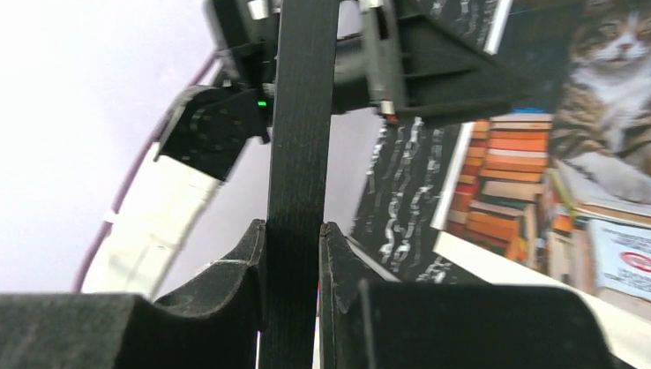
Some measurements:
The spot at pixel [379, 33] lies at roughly 26.0 centimetres from the camera.
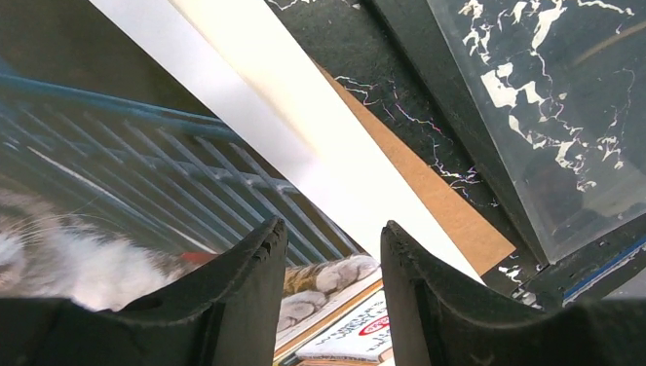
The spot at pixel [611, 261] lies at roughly 33.7 centimetres from the camera.
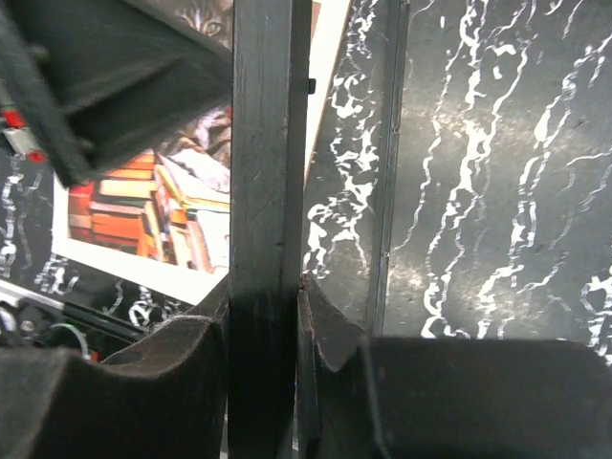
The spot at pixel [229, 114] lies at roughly 44.8 centimetres from the camera.
